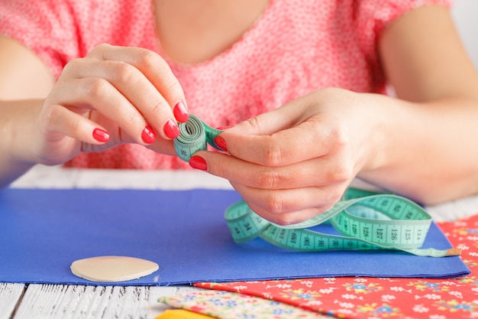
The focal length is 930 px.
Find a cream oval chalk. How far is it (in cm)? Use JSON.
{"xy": [112, 268], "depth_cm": 62.5}
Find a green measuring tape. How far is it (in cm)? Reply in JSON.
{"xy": [346, 215], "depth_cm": 71.4}
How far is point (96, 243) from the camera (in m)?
0.691
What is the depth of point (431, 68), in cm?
87.0
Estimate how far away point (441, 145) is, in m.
0.784
